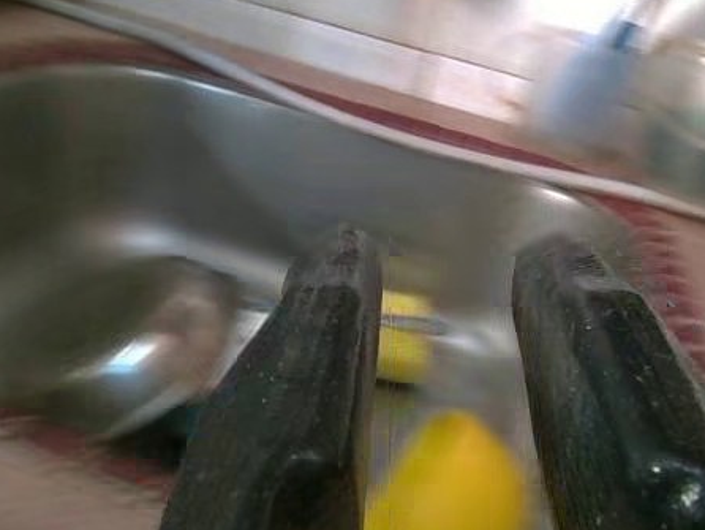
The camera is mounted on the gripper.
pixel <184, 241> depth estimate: 49.2 cm.
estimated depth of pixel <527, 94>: 43.0 cm.
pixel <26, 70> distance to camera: 40.3 cm.
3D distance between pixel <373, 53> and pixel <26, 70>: 24.3 cm.
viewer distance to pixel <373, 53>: 49.5 cm.
